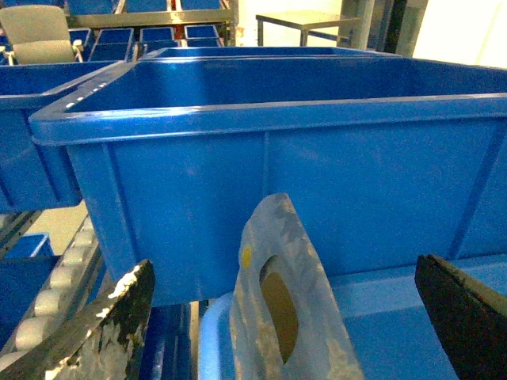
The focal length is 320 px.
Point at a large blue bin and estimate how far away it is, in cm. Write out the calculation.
Position in the image: (381, 146)
Opposite edges: (79, 184), (490, 174)
Size in pixels = √((490 − 79)² + (184 − 174)²) = 411 px
True size ≈ 31.9 cm
Depth = focal length × true size / size in pixels = 320 × 31.9 / 411 = 24.8 cm
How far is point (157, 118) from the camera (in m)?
0.190
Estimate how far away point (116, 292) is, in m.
0.080
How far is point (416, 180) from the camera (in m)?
0.259
